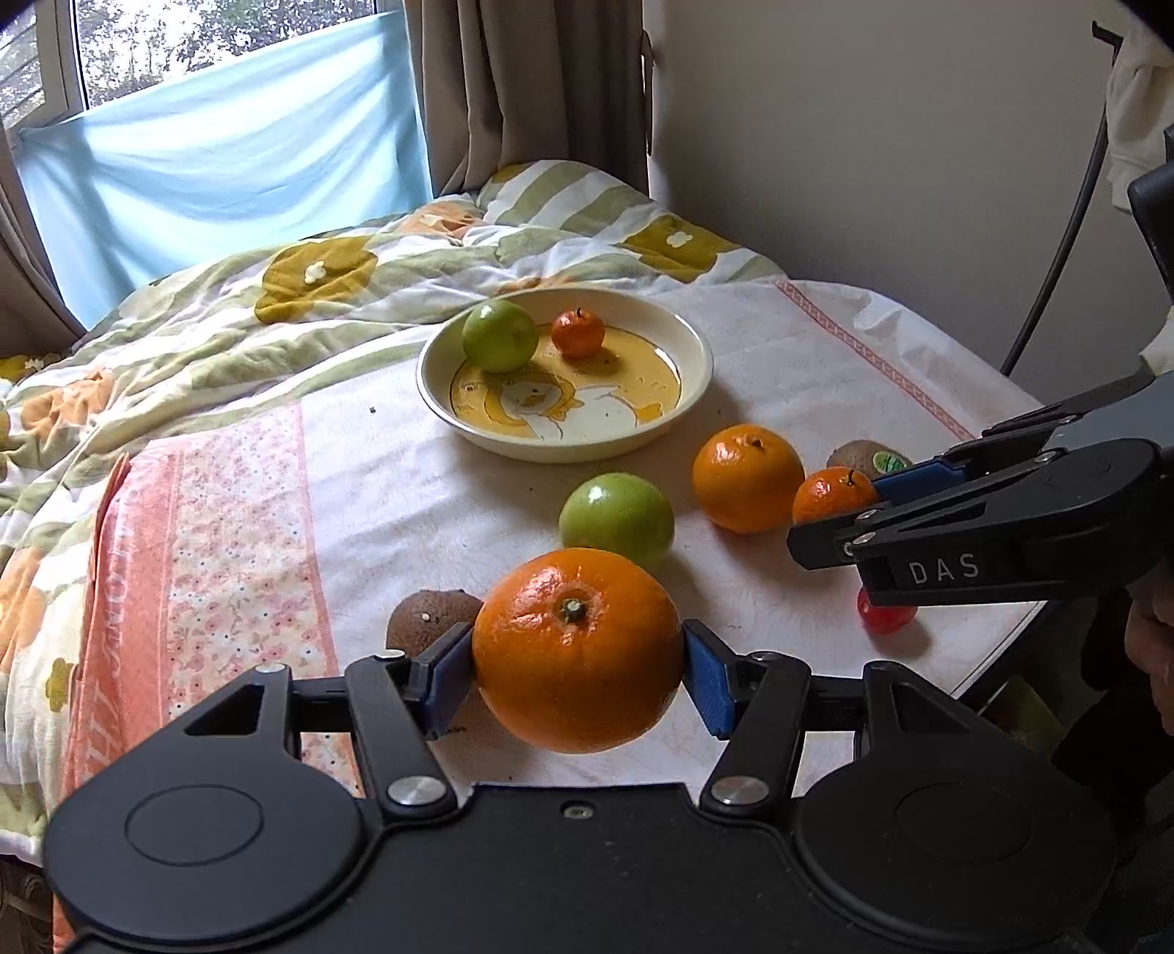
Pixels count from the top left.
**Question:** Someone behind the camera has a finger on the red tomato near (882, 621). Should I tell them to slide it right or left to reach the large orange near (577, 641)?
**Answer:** Left

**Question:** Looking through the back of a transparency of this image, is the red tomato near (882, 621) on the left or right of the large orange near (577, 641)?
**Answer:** Left

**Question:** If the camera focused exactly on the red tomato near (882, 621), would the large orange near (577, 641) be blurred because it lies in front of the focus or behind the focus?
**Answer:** In front of the focus

